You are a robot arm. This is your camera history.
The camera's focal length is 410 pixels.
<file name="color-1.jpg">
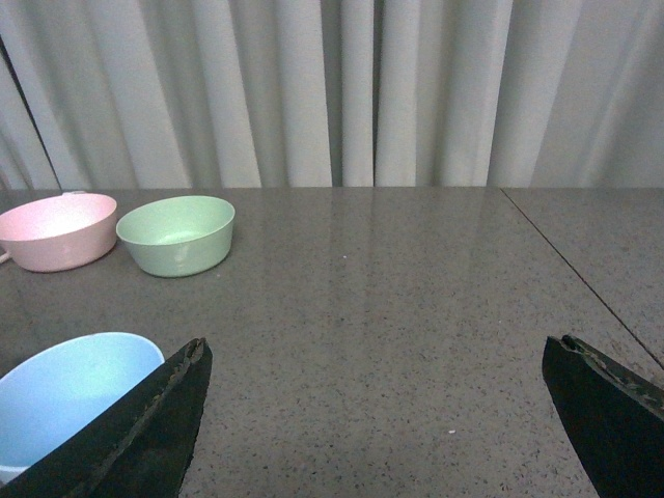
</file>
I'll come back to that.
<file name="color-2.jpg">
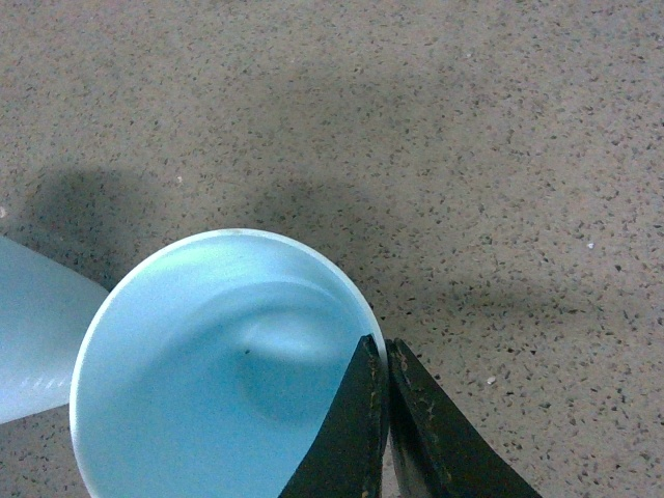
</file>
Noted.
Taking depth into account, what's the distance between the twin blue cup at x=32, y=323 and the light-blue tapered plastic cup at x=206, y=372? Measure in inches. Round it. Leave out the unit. 2
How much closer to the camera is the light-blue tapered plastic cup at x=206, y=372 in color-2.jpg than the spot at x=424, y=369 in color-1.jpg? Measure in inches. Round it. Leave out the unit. 6
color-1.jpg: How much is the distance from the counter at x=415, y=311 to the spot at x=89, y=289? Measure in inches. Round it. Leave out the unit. 12
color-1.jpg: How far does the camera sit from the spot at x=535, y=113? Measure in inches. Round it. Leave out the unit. 22
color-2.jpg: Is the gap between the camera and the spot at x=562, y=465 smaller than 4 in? No
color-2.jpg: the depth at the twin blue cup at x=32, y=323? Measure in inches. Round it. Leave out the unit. 5
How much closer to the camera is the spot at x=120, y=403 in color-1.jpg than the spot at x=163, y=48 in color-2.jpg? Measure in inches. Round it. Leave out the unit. 6
